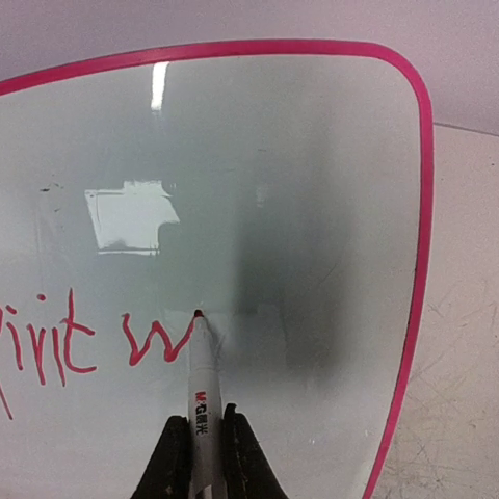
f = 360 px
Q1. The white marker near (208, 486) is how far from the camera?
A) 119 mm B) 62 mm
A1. B

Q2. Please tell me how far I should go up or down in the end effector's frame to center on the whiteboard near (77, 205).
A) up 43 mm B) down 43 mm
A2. A

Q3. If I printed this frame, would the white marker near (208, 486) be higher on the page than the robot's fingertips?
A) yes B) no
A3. B

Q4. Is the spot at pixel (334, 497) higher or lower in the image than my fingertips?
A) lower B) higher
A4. A

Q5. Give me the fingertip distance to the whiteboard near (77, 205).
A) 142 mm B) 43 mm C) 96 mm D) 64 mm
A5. C

